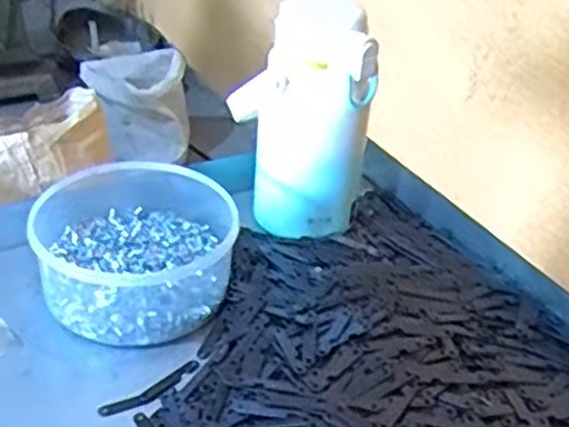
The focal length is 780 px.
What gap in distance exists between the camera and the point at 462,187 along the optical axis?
1833 mm

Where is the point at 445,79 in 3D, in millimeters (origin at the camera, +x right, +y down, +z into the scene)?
(365, -304, 1788)

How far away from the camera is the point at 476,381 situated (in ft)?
1.683

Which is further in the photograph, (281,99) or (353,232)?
(353,232)

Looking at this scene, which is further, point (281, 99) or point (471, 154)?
point (471, 154)

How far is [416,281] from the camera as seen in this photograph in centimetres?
60.4

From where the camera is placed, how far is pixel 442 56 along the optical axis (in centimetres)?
177.6

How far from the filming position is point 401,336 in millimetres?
533

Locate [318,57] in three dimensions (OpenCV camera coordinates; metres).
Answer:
(0.025, -0.117, 0.589)

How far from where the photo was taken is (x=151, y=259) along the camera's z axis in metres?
0.595

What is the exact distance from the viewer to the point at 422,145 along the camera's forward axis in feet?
6.323

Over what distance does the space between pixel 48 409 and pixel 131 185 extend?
8.03 inches

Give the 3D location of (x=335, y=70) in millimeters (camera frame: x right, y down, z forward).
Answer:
(38, -108, 590)

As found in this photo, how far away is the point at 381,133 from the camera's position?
79.33 inches

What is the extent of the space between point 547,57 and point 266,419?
1.233 m

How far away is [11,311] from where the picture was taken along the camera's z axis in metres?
0.574

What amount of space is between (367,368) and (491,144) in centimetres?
130.6

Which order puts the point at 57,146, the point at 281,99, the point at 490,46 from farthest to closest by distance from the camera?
1. the point at 490,46
2. the point at 57,146
3. the point at 281,99

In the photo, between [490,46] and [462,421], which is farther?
[490,46]

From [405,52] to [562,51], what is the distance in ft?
1.553

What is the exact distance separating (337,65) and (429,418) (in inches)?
10.47

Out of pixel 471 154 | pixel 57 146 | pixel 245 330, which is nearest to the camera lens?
pixel 245 330

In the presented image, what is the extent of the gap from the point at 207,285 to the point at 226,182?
0.544 ft
